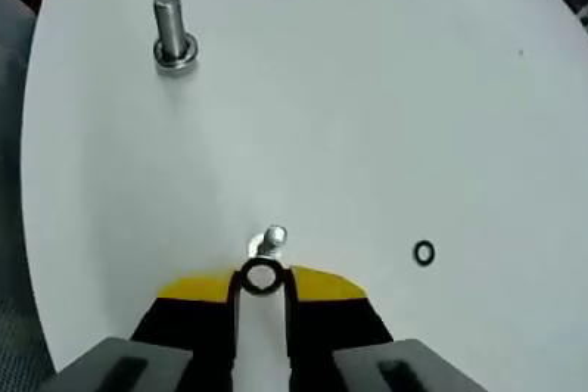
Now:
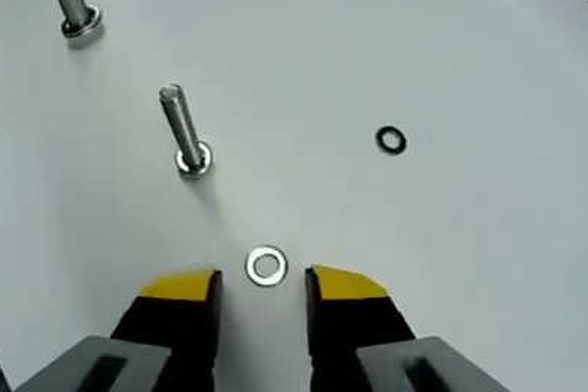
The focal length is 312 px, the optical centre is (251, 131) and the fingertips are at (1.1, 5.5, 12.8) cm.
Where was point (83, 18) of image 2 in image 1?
[179, 49]
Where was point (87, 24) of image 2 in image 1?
[182, 57]
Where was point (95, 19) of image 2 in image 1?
[190, 53]
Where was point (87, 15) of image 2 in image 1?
[184, 46]
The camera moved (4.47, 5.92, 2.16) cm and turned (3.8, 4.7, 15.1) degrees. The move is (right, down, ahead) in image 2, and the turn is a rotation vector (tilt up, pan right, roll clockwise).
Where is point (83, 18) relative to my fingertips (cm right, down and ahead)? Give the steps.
Match in image 1: (179, 49)
Lens distortion: too large to triangulate
Estimated depth ≈ 21.1 cm
Right of the camera ≈ -13.4 cm
Down from the camera ≈ -9.1 cm
From the fingertips = (right, down, depth) - fingertips = (-13.4, -9.1, 21.1) - (1.1, 5.5, 12.8) = (-14.5, -14.6, 8.3) cm
Between the fingers? no
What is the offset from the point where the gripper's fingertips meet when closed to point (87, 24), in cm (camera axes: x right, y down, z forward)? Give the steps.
Match in image 1: (182, 57)
Lens distortion: too large to triangulate
Estimated depth ≈ 21.4 cm
Right of the camera ≈ -13.1 cm
Down from the camera ≈ -8.6 cm
From the fingertips = (right, down, depth) - fingertips = (-13.1, -8.6, 21.4) - (1.1, 5.5, 12.8) = (-14.2, -14.1, 8.6) cm
Between the fingers? no
